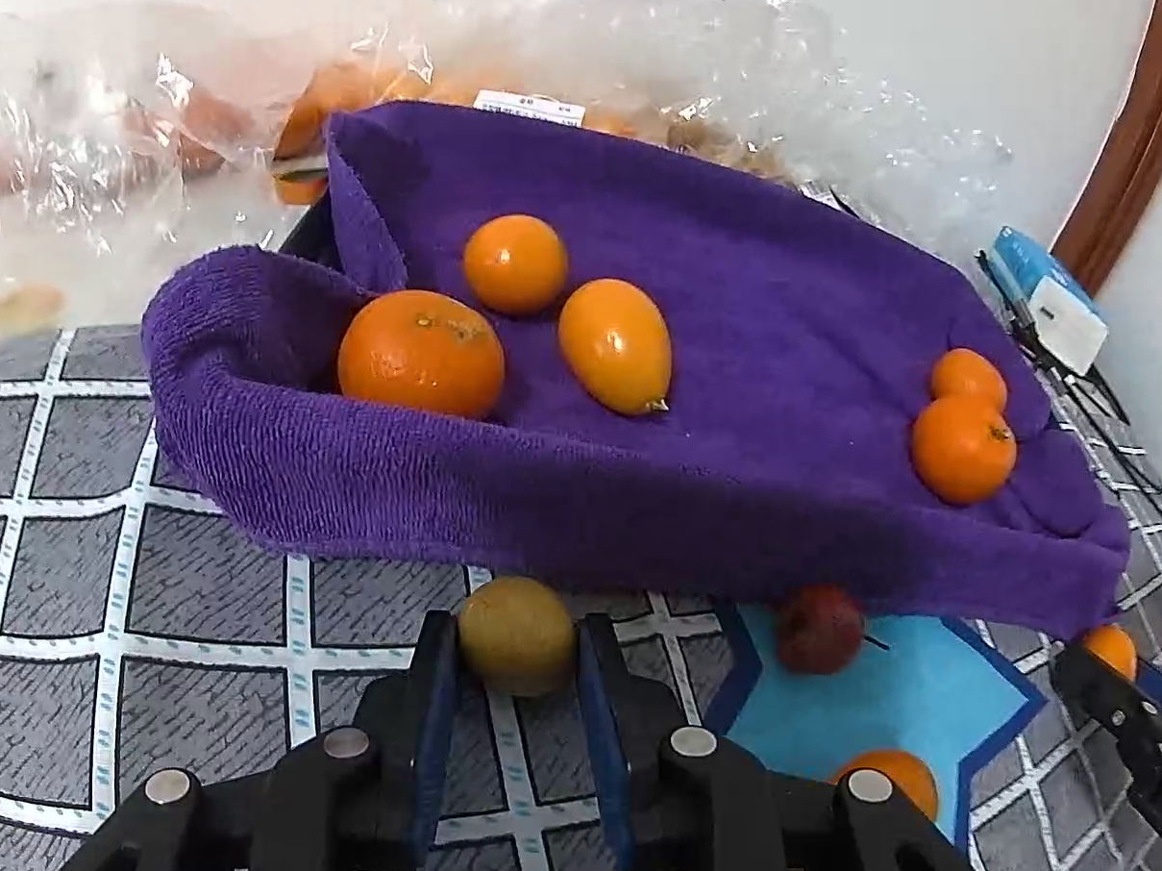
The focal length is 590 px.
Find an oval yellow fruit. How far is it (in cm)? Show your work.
Pixel: (614, 344)
Opposite edges: (565, 360), (669, 336)
Span in pixels = √((669 - 565)² + (360 - 336)²) = 107 px
Physical span ≈ 3.0 cm
Depth = focal length × physical span / span in pixels = 590 × 3.0 / 107 = 16.5 cm
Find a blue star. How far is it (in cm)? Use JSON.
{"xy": [908, 696], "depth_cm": 13.5}
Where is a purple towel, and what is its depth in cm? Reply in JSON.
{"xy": [716, 428], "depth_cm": 17.7}
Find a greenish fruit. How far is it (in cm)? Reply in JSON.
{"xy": [515, 647], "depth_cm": 10.8}
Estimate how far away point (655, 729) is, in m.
0.081
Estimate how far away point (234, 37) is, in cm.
21.7
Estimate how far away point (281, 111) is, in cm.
19.6
